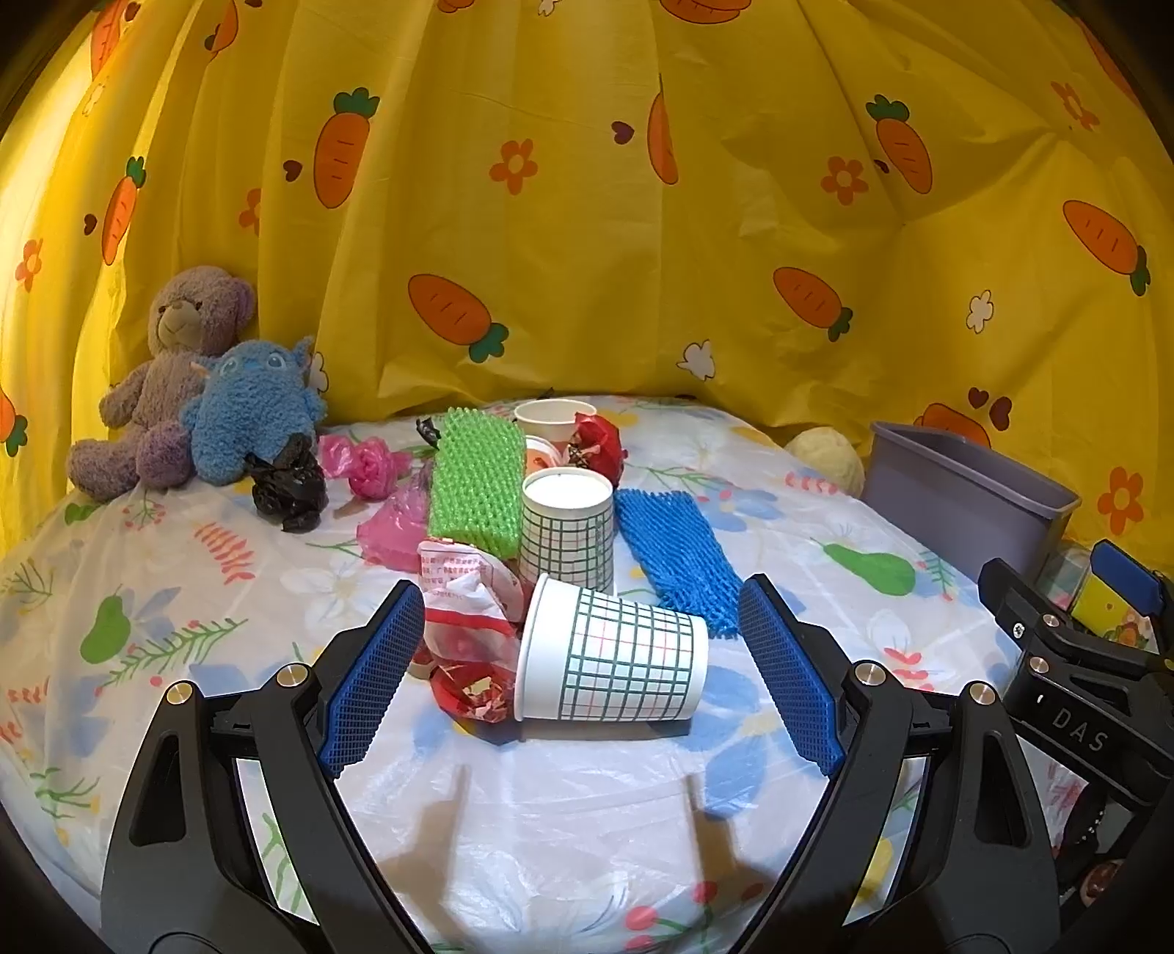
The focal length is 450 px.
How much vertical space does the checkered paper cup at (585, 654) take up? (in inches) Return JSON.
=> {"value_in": 2.4}
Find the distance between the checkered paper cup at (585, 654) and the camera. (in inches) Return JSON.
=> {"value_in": 6.6}
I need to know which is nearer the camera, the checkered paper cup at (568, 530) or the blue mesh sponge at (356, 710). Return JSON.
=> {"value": "blue mesh sponge"}
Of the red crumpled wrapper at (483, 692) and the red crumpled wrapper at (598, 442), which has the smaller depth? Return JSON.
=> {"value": "red crumpled wrapper at (483, 692)"}
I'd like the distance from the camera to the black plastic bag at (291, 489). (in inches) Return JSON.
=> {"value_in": 13.3}
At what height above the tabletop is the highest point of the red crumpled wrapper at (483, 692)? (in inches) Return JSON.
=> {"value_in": 1.5}
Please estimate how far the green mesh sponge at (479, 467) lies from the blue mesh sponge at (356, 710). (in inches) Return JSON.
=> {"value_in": 8.3}
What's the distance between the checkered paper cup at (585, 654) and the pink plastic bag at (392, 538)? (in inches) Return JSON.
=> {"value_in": 7.5}
